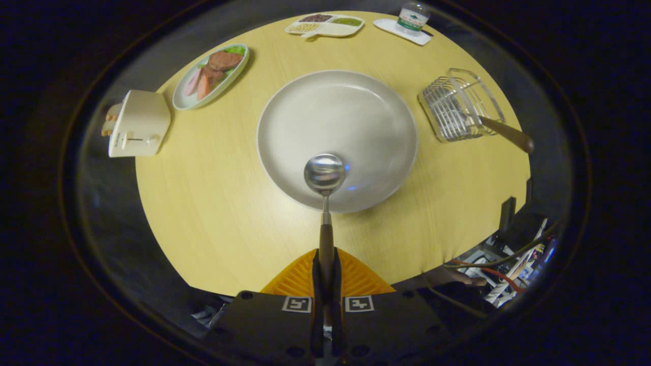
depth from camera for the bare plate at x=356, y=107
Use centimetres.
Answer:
I'd say 19.7 cm.
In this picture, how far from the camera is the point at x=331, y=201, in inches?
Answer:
The point at x=331, y=201 sits about 8.1 in away.
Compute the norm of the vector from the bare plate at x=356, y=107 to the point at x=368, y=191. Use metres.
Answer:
Somewhere around 0.131 m.
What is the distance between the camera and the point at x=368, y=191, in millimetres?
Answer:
202 mm.
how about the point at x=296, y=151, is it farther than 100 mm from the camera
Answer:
yes
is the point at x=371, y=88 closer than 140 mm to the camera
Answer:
no
